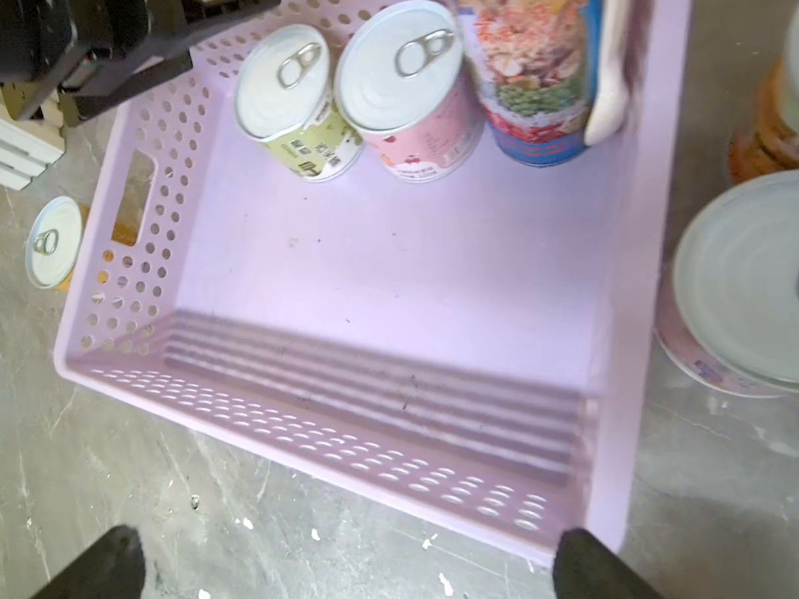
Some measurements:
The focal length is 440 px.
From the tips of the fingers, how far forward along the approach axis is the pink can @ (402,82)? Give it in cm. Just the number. 20.9
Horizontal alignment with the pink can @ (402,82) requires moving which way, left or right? right
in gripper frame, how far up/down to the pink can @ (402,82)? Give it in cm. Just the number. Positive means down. -7.8
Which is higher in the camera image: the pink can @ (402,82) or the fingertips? the pink can @ (402,82)
